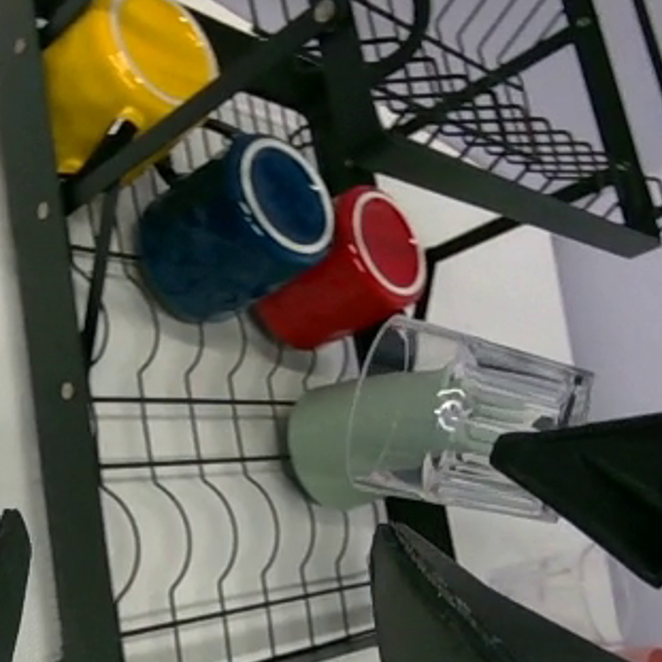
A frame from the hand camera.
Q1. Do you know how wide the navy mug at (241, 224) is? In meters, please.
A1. Approximately 0.080 m

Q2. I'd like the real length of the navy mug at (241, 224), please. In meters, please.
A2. Approximately 0.120 m

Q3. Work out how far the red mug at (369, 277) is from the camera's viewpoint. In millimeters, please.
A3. Approximately 511 mm

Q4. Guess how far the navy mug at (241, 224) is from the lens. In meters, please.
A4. Approximately 0.455 m

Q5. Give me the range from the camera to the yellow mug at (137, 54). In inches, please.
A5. Approximately 16.5 in

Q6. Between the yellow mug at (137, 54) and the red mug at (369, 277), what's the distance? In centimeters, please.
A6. Approximately 18.7 cm

